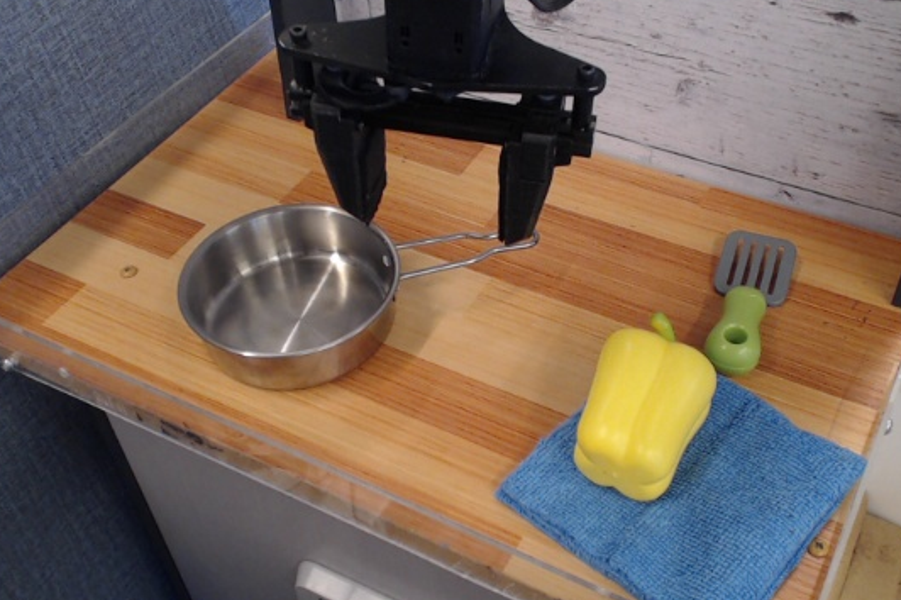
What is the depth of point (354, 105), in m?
0.331
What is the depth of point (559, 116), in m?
0.322
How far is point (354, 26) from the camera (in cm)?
33.0
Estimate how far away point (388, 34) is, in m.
0.305
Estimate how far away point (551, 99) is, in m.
0.324
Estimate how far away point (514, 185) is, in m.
0.333
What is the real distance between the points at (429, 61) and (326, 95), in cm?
4.0
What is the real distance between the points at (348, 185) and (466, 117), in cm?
4.9
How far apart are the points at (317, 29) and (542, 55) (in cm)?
7.2
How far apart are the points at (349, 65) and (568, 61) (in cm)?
6.8
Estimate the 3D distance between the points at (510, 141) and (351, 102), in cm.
5.4
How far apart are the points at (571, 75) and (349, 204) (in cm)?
9.1
